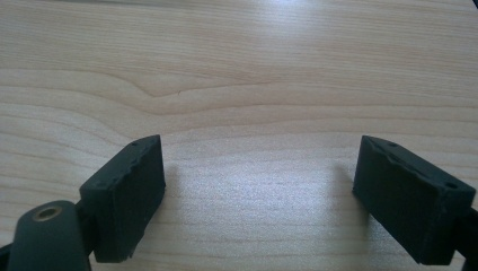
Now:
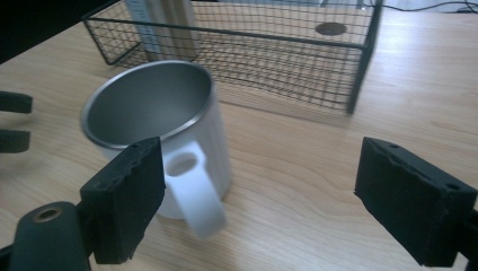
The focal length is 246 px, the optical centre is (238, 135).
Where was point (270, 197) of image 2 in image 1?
[33, 135]
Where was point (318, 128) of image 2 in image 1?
[135, 12]
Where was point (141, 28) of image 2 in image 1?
out of view
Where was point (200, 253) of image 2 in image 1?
out of view
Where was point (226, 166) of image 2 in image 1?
out of view
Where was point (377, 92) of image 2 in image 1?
out of view
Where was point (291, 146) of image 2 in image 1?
[86, 45]
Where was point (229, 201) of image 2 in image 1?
out of view
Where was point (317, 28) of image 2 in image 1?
out of view
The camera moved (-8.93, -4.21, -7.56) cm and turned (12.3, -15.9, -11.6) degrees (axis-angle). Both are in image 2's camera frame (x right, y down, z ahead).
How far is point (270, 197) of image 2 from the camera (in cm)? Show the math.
In image 1: (33, 135)
Lens distortion: small
With the camera's turn undone = (33, 135) rotated by (-12.3, 15.9, 11.6) degrees = (126, 155)
Shift in x = 126 − 270 = -144 px
Pixels from centre = 126 − 238 = -112 px
Depth = (focal length × move right − pixels from centre × move ahead) ÷ shift = (246 × (-8.93) − (-112) × (-7.56)) ÷ (-144) = (-2196.78 − 846.72) ÷ (-144) = -3043.5 ÷ (-144) = 21.1 cm
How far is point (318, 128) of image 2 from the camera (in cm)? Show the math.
In image 1: (135, 12)
Lens distortion: small
With the camera's turn undone = (135, 12) rotated by (-12.3, 15.9, 11.6) degrees = (231, 68)
Shift in x = 231 − 318 = -87 px
Pixels from centre = 231 − 238 = -7 px
Depth = (focal length × move right − pixels from centre × move ahead) ÷ shift = (246 × (-8.93) − (-7) × (-7.56)) ÷ (-87) = (-2196.78 − 52.92) ÷ (-87) = -2249.7 ÷ (-87) = 25.9 cm
